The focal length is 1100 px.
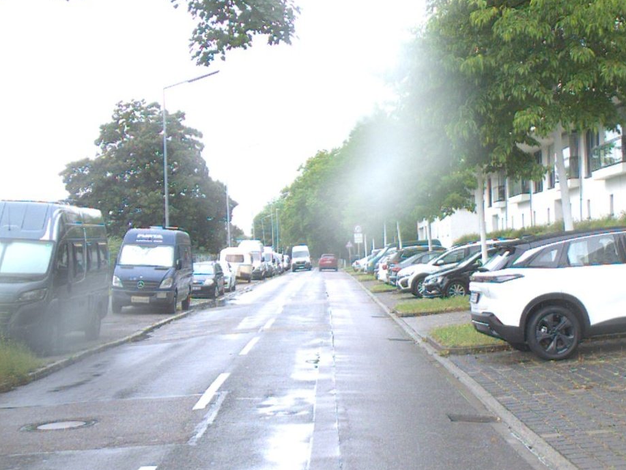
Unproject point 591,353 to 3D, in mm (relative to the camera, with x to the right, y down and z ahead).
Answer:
(3835, 1554, 15001)

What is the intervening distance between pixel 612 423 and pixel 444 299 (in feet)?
64.7

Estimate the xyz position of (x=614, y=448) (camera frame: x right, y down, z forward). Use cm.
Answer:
(230, 155, 831)

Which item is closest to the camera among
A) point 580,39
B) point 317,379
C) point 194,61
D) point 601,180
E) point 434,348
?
point 317,379

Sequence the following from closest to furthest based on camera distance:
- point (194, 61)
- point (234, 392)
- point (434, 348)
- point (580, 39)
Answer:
point (234, 392), point (194, 61), point (580, 39), point (434, 348)

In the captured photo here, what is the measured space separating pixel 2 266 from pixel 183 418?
10461 mm

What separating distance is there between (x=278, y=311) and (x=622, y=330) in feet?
54.2

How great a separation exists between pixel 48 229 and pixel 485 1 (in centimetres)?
894

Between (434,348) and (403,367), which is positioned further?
(434,348)

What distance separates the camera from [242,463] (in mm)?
8061

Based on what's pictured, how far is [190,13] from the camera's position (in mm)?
14990

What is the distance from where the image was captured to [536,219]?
211ft

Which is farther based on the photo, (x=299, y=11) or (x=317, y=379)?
(x=299, y=11)

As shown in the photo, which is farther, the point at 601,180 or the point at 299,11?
the point at 601,180

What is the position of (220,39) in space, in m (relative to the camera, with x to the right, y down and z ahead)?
(-1.26, -2.53, 15.08)

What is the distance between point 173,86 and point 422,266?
49.4 ft

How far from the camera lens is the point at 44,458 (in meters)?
8.88

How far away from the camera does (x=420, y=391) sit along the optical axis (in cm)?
1232

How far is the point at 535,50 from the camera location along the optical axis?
17.3 meters

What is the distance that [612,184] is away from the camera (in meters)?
47.5

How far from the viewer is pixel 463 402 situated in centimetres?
1146

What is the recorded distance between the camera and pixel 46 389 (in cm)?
1463

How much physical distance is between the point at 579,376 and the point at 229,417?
4402mm
